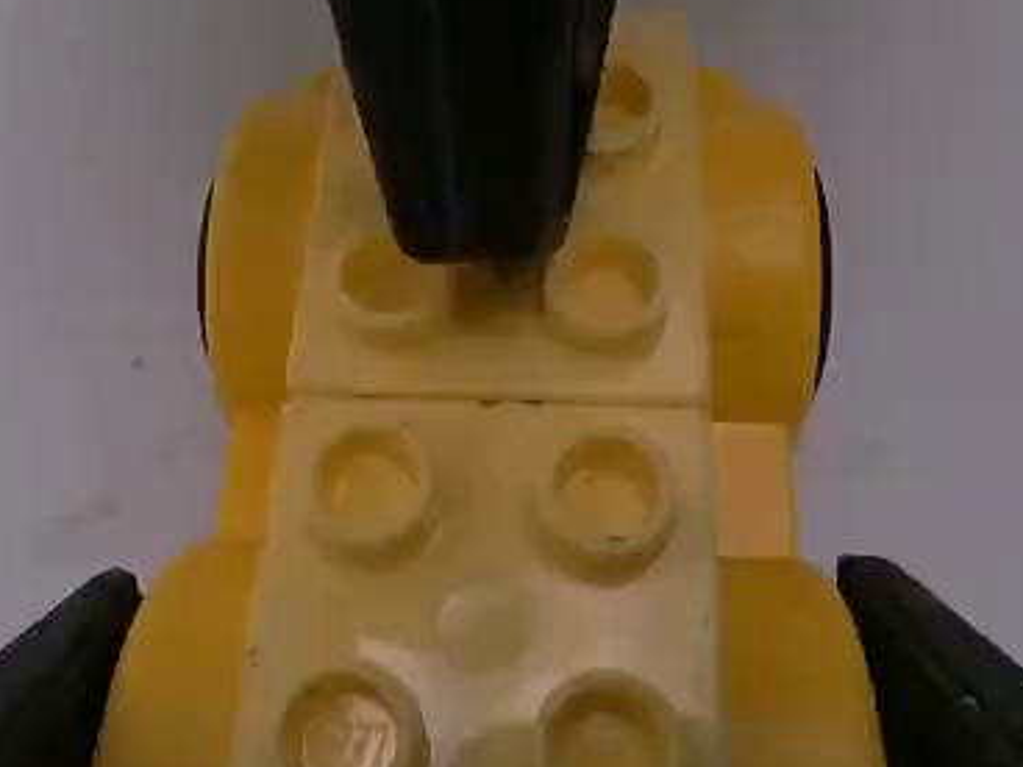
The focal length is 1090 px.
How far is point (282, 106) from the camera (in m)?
0.103
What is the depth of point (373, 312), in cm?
8.2
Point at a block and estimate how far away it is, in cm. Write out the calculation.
Pixel: (479, 707)
Edges: (248, 643), (715, 643)
Size in pixels = 715 − 248 = 467 px
Real size ≈ 3.1 cm
Distance from the camera = focal length × real size ÷ size in pixels = 1090 × 3.1 ÷ 467 = 7.2 cm
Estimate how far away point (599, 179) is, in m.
0.088
